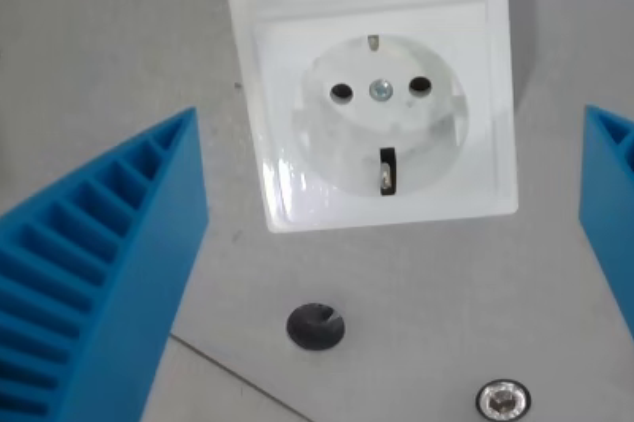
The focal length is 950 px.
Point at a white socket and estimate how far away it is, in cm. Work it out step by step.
Location: (374, 34)
Opposite edges: (246, 91), (510, 66)
Apparent size = √((510 − 246)² + (91 − 66)²) = 265 px
True size ≈ 6.0 cm
Depth = focal length × true size ÷ apparent size = 950 × 6.0 ÷ 265 = 21.5 cm
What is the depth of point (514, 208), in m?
0.229
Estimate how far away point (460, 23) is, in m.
0.208
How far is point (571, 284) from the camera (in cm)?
29.3
